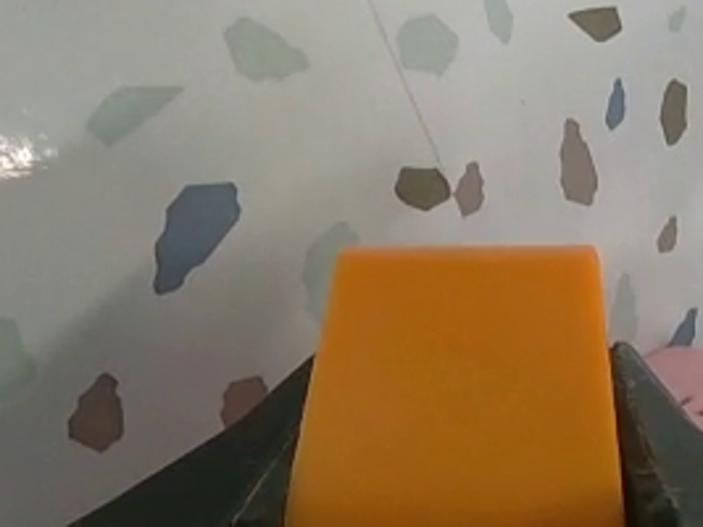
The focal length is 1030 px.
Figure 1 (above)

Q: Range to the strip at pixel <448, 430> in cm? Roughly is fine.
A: 10
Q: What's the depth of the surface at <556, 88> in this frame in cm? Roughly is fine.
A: 21
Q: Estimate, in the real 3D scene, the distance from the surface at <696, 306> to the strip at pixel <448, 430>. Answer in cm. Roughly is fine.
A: 18
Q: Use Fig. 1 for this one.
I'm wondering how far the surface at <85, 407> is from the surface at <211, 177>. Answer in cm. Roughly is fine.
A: 4
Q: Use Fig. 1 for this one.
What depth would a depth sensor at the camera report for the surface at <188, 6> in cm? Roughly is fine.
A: 16
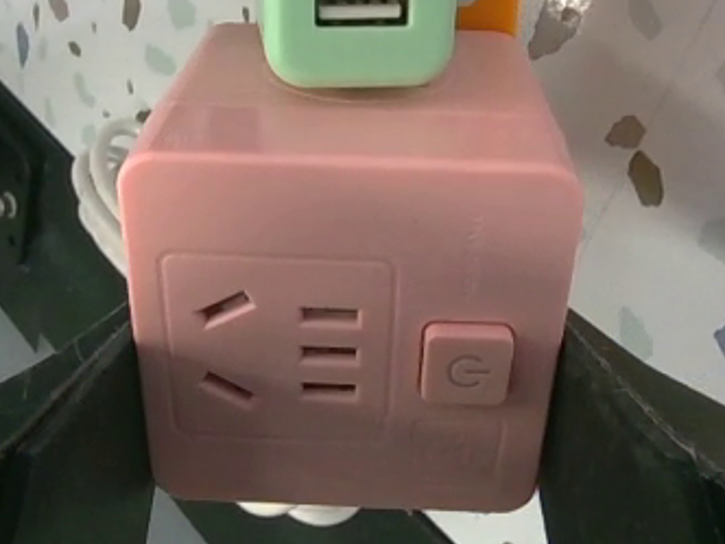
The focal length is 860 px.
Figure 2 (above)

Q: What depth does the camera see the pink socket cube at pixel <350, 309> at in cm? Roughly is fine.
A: 11
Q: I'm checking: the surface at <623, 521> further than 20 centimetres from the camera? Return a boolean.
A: false
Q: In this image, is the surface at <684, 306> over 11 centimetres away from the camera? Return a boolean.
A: true
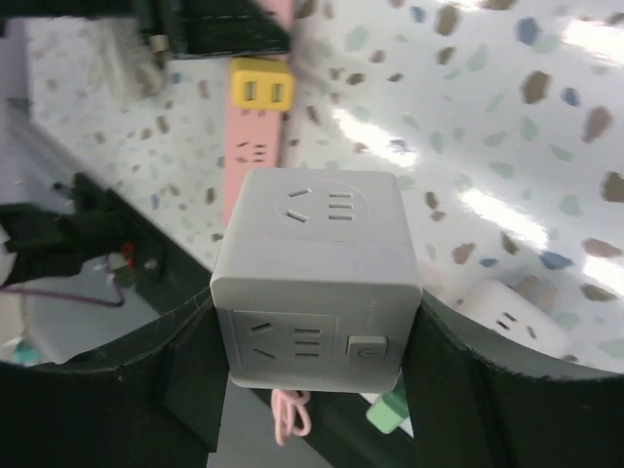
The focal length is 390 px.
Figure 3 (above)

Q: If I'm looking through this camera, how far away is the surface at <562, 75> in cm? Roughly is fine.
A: 22
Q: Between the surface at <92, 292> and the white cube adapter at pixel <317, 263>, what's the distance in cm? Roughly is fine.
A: 66
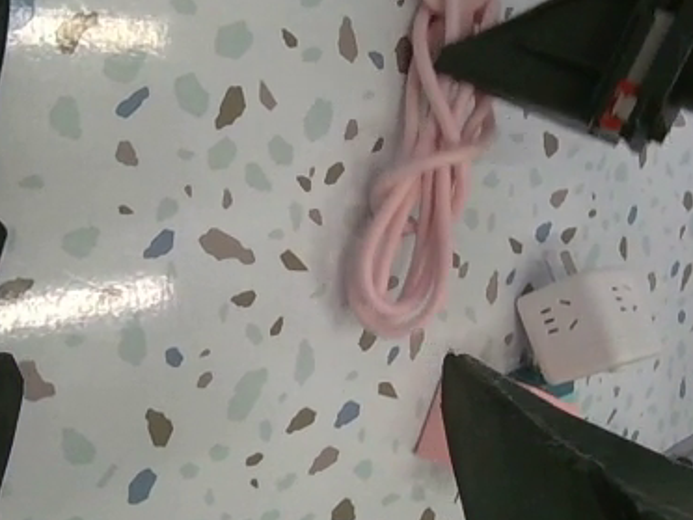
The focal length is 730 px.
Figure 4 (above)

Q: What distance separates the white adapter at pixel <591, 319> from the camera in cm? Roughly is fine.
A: 44
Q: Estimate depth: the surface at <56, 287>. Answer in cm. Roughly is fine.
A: 26
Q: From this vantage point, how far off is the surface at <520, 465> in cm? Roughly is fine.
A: 11
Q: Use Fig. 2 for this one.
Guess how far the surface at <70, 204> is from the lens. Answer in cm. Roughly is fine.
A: 41
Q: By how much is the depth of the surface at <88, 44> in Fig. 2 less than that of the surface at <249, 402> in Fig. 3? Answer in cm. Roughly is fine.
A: 11
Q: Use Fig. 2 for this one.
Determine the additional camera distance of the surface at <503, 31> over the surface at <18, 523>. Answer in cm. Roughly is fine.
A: 6
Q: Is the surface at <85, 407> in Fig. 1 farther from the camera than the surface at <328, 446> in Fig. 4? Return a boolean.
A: false
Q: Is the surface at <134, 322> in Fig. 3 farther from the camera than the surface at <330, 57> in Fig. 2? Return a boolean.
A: true
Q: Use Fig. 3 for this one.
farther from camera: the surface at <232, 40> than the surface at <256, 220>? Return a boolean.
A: true
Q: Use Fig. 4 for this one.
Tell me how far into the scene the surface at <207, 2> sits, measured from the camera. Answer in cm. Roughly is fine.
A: 29
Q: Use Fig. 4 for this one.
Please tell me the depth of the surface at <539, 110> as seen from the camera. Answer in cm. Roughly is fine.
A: 33
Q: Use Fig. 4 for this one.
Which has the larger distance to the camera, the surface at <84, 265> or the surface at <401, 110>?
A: surface at <401, 110>
